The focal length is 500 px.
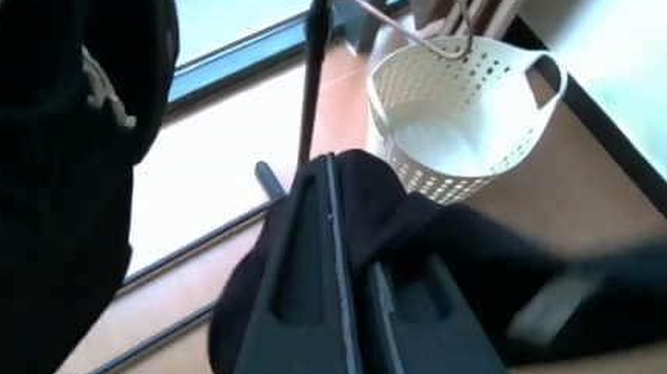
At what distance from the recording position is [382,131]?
110.6cm

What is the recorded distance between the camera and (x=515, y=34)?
163.7cm

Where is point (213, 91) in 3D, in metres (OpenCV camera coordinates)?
(-0.349, -0.276, 1.437)

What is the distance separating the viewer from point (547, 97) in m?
1.586

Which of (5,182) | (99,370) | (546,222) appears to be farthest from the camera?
(546,222)

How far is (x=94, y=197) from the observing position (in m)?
0.482

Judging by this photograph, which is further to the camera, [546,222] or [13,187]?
[546,222]

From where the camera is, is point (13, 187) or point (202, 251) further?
point (202, 251)

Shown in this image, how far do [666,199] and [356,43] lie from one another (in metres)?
0.992

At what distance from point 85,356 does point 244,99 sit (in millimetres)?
804

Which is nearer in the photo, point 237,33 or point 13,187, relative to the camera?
point 13,187

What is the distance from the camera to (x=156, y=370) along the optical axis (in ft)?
3.800

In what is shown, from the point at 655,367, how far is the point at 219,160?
1.254m

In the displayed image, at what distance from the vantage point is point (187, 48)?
1365 mm

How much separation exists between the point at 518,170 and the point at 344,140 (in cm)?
51.8

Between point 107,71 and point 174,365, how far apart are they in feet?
2.848

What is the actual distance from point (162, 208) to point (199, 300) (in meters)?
0.267

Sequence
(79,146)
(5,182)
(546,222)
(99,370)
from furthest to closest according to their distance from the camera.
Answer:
(546,222) > (99,370) > (79,146) > (5,182)

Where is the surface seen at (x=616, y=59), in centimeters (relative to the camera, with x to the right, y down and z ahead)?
(75.9, -34.4, 138.9)

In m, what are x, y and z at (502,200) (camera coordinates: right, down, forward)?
(0.476, 0.039, 1.447)

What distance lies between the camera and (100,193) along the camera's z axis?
0.489 m

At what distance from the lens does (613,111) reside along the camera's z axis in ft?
4.848

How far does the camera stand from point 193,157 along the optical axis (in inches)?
54.14
